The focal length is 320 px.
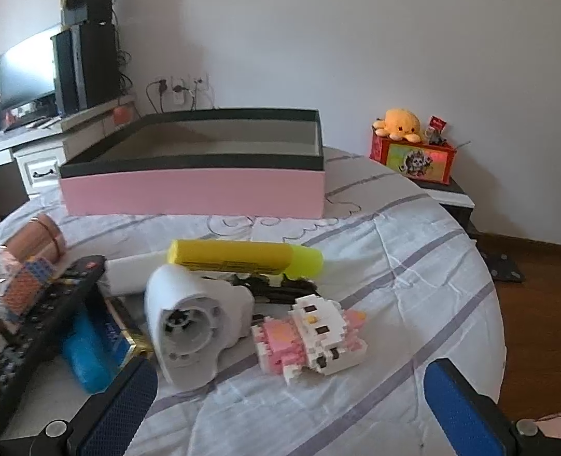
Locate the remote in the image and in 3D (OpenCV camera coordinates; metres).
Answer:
[34,335], at (-0.140, 0.055, 0.134)

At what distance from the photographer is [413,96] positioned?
1239 millimetres

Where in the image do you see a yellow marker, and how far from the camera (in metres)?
(242, 258), 0.187 metres

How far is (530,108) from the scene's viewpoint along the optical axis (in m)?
1.150

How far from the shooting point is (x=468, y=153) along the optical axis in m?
1.326

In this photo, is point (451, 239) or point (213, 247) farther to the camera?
point (451, 239)

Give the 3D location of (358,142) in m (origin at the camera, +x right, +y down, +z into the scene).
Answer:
(0.345, -0.388, 1.377)

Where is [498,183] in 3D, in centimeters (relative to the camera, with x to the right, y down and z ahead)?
(111.6, -26.9, 137.2)

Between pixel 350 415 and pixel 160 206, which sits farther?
pixel 160 206

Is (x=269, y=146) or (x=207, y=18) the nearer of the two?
(x=269, y=146)

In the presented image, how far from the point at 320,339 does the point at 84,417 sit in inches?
4.24

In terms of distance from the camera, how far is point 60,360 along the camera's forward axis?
0.477 ft

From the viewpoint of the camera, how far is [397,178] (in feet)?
1.237

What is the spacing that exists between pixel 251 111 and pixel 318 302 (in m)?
0.377

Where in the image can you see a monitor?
[27, 71]

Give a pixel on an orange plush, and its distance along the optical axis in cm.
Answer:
(401, 124), 112.6 cm

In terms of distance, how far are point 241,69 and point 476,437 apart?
142.4 cm

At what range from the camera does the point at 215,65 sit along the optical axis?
124.9 cm

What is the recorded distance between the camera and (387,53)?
1.162 m

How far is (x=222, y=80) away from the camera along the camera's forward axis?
4.214 feet

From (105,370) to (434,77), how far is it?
1.494 m

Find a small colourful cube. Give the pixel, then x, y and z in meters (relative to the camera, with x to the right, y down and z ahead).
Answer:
[27,286], at (-0.160, 0.030, 0.152)
